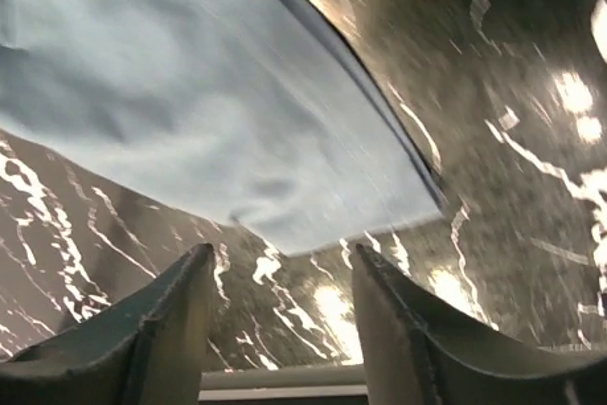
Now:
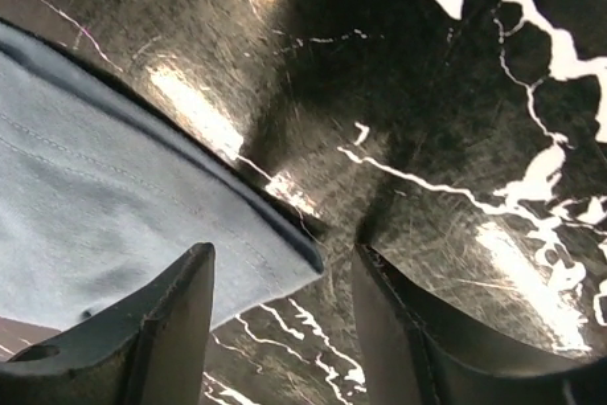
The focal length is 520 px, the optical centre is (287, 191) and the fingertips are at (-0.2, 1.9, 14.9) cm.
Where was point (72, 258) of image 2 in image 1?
[262, 158]
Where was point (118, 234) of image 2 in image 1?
[297, 152]
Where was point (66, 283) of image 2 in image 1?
[247, 178]
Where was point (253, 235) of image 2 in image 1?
[397, 175]
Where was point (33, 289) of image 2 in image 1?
[215, 178]
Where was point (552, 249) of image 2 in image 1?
[606, 230]
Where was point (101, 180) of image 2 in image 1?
[306, 110]
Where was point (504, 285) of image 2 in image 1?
[562, 251]
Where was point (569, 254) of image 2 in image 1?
out of view
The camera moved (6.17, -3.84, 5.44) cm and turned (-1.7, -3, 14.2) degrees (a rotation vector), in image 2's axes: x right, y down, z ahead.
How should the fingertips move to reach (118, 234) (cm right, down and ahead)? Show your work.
In image 1: (297, 152)
Lens distortion: small
Without the rotation = (297, 152) rotated by (1.7, 3, -14.2) degrees = (312, 132)
Disparity in x = 312 - 118 = 194 px
Pixels from centre = 312 - 287 = 25 px
Depth = (focal length * move right - pixels from centre * move ahead) / disparity = (520 * 6.17 - 25 * 5.44) / 194 = (3208.4 - 136) / 194 = 3072.4 / 194 = 15.8 cm
Right of the camera = (x - centre x) * depth / focal length = (118 - 287) * 15.8 / 520 = -5.1 cm
Down from the camera = (y - centre y) * depth / focal length = (234 - 191) * 15.8 / 520 = 1.3 cm
Offset = (right, down, depth) - fingertips = (-5.1, 1.3, 15.8) - (-0.2, 1.9, 14.9) = (-4.9, -0.6, 0.9) cm
If I closed now, would that point be between the fingertips? maybe
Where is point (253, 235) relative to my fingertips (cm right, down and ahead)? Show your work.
In image 1: (397, 175)
Lens distortion: small
Without the rotation = (397, 175) rotated by (1.7, 3, -14.2) degrees = (416, 129)
Disparity in x = 416 - 253 = 163 px
Pixels from centre = 416 - 287 = 129 px
Depth = (focal length * move right - pixels from centre * move ahead) / disparity = (520 * 6.17 - 129 * 5.44) / 163 = (3208.4 - 701.76) / 163 = 2506.64 / 163 = 15.4 cm
Right of the camera = (x - centre x) * depth / focal length = (253 - 287) * 15.4 / 520 = -1.0 cm
Down from the camera = (y - centre y) * depth / focal length = (235 - 191) * 15.4 / 520 = 1.3 cm
Offset = (right, down, depth) - fingertips = (-1.0, 1.3, 15.4) - (-0.2, 1.9, 14.9) = (-0.8, -0.6, 0.5) cm
If I closed now, would that point be between the fingertips? maybe
